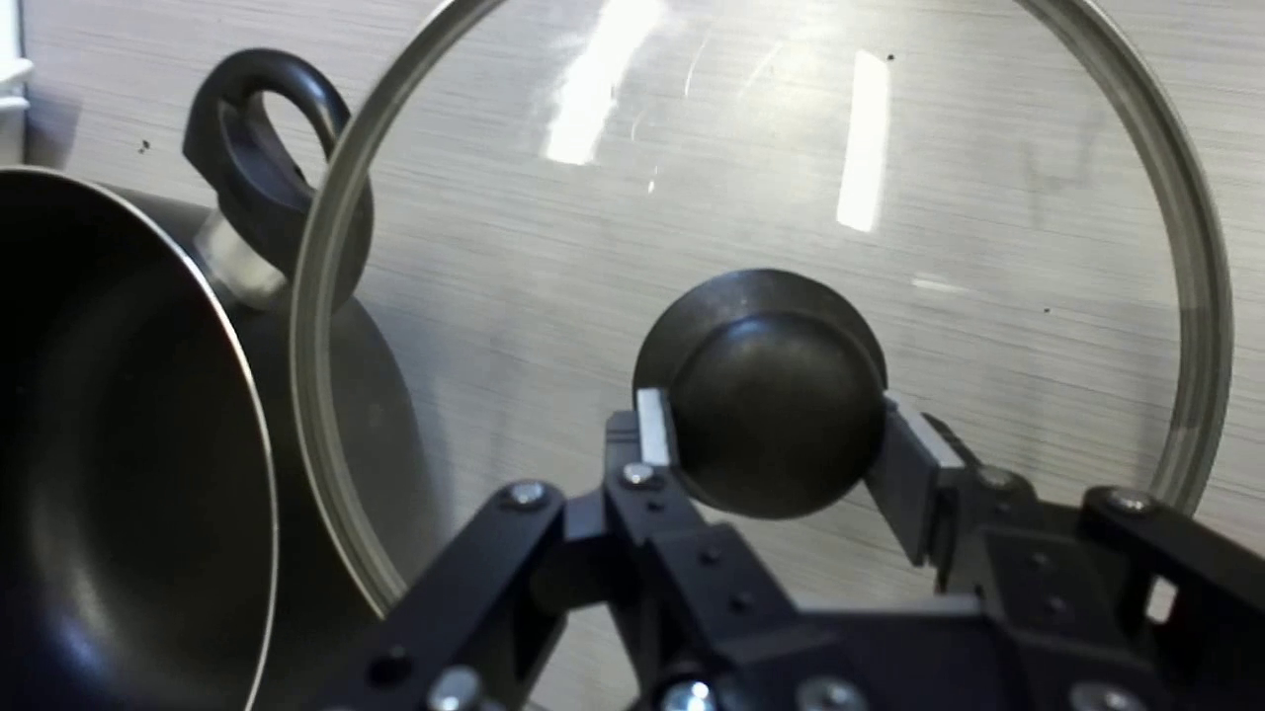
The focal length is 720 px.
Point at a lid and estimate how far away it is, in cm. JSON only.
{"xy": [924, 151], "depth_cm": 25.5}
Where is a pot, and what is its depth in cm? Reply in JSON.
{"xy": [182, 593], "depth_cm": 34.0}
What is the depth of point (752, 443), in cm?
15.1
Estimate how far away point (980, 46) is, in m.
0.25
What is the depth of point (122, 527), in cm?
35.3
